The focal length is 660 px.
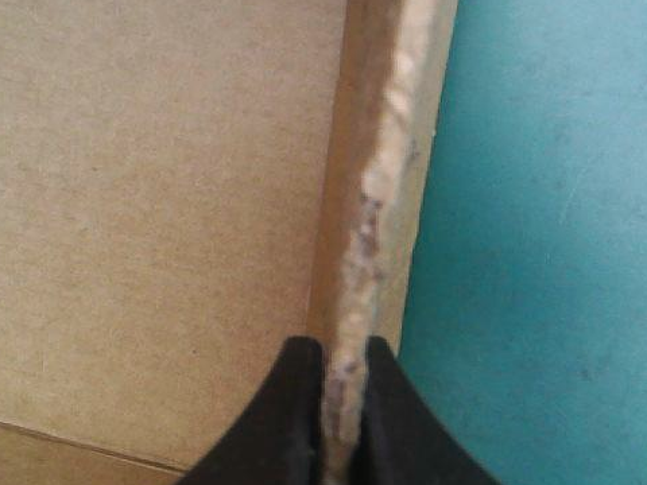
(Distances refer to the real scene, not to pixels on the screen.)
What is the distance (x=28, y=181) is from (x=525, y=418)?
174 millimetres

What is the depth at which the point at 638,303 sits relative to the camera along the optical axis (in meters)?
0.19

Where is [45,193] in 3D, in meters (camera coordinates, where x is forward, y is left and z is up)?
(0.221, 0.092, 0.016)

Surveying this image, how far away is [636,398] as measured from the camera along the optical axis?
0.624 feet

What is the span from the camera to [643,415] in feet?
0.62

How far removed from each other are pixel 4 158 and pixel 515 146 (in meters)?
0.16

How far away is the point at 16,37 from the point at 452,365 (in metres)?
0.17

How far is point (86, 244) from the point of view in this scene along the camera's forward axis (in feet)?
0.73

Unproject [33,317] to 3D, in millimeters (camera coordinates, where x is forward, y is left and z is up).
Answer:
(230, 99, -25)

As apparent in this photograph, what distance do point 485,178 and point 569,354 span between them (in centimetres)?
5.6

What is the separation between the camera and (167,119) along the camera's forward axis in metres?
0.21

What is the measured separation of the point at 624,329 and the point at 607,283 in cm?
1.4

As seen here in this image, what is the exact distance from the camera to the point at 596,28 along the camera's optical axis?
18.1cm

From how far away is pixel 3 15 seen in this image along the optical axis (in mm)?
211

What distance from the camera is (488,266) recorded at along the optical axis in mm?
196

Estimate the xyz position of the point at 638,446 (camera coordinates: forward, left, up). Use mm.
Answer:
(192, -89, -57)

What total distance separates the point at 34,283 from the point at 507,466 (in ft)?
0.54

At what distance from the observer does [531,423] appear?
0.651 feet
